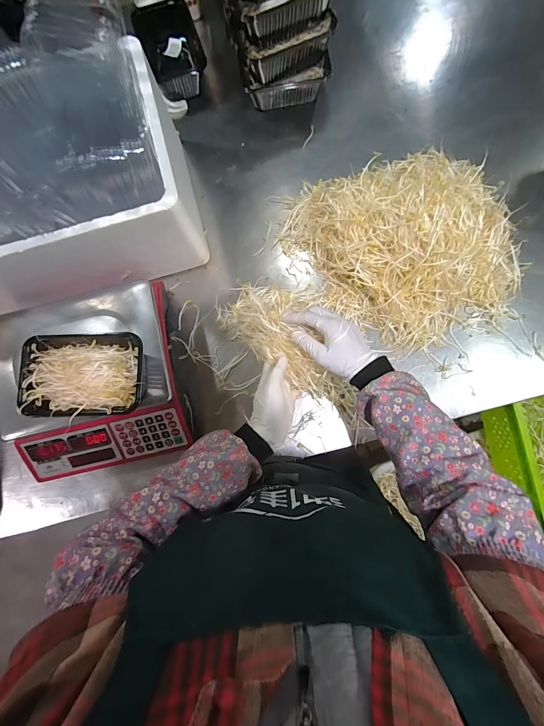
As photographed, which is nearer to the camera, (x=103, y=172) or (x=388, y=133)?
(x=103, y=172)

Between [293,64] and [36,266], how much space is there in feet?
1.968

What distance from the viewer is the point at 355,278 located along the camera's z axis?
0.597 metres

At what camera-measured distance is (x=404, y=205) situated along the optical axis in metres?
0.540

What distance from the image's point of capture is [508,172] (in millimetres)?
638

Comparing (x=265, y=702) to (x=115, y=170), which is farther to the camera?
(x=115, y=170)

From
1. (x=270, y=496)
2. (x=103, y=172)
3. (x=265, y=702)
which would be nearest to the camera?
(x=265, y=702)

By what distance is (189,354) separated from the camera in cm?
63.2

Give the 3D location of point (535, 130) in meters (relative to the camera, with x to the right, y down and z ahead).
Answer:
(0.547, -0.483, 0.655)

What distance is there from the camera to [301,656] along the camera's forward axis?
8.56 inches

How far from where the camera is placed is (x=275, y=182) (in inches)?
26.37

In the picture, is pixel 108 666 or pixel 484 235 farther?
pixel 484 235

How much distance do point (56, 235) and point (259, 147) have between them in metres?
0.460

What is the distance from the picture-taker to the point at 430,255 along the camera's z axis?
542 millimetres

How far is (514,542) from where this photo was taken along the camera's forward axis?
288 mm

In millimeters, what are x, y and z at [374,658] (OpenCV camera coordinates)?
(66, 189, 201)

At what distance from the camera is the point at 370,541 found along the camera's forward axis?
0.293 metres

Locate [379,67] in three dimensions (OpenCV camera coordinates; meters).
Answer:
(0.239, -0.655, 0.700)

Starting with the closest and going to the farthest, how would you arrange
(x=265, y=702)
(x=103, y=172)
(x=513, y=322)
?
(x=265, y=702) → (x=103, y=172) → (x=513, y=322)

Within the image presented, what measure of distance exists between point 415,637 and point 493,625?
5.4cm

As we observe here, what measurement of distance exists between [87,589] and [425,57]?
1.090 meters

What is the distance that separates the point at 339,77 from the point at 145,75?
17.08 inches

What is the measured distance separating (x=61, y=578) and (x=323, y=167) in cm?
78.2
